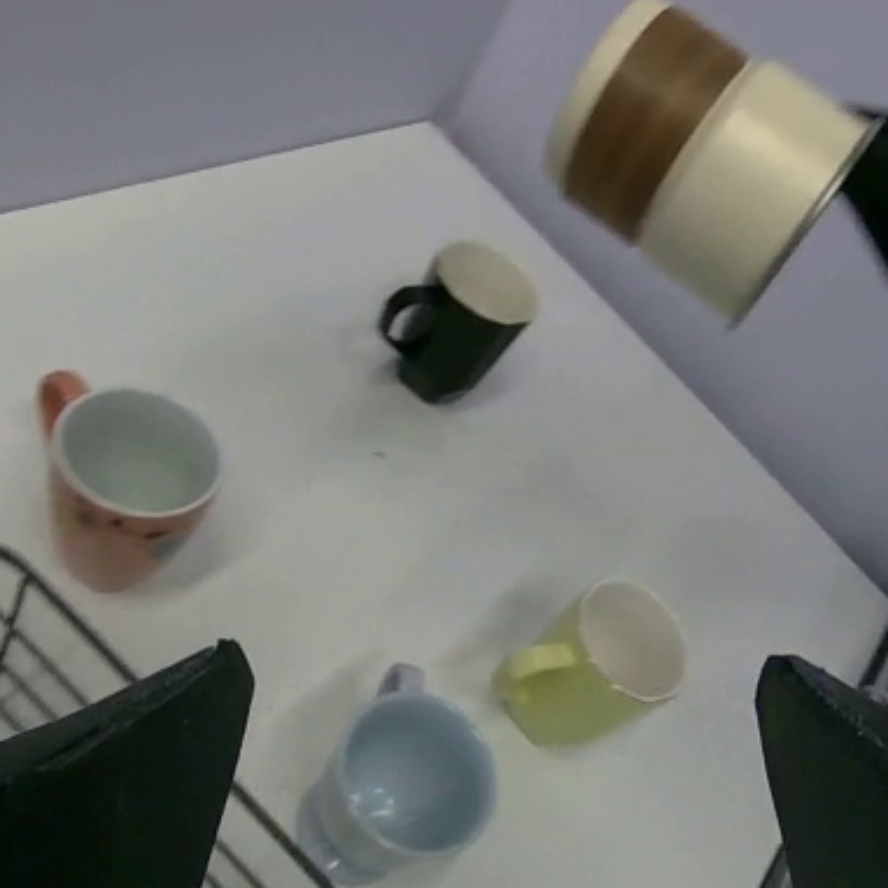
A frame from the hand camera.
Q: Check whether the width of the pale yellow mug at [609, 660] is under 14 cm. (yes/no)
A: Yes.
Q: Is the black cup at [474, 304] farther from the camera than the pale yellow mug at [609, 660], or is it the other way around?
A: The black cup.
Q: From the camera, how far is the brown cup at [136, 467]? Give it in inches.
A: 19.7 in.
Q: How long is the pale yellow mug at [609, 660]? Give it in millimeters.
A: 122 mm.
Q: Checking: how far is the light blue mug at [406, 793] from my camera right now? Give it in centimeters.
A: 51.5 cm.
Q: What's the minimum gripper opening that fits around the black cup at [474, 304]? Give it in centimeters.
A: 8.0 cm.
